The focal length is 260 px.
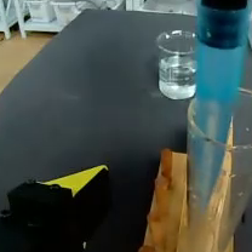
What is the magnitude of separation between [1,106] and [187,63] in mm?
308

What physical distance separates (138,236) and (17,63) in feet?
6.770

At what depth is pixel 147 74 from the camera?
16.45 inches

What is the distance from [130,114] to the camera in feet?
1.167

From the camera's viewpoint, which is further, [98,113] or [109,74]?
[109,74]

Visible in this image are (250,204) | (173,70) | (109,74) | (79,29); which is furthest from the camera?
(79,29)

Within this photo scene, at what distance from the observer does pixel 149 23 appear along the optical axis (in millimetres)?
559

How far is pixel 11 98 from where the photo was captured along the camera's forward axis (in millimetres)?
407

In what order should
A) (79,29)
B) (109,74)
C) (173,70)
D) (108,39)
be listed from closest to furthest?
1. (173,70)
2. (109,74)
3. (108,39)
4. (79,29)

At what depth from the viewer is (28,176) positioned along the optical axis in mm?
299

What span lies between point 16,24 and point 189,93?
9.190 ft

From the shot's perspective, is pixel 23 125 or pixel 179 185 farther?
pixel 23 125

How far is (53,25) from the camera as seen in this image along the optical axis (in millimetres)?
2124

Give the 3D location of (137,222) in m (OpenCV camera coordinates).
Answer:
(0.006, 0.097, 0.247)

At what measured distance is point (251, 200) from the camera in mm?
241

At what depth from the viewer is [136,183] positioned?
0.917 ft

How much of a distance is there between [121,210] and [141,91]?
0.634ft

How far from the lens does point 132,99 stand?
1.235ft

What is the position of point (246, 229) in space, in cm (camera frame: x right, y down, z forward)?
(11.0, 10.8, 21.9)

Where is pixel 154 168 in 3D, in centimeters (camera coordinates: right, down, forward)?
(3.1, 4.9, 29.0)

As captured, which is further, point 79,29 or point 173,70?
point 79,29

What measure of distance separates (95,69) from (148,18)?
0.237 meters

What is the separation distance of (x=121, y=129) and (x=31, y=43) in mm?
2203
